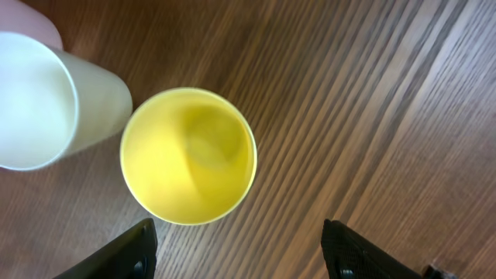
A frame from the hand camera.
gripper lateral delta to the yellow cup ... Left by 4.8 centimeters.
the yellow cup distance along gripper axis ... 11.6 centimeters.
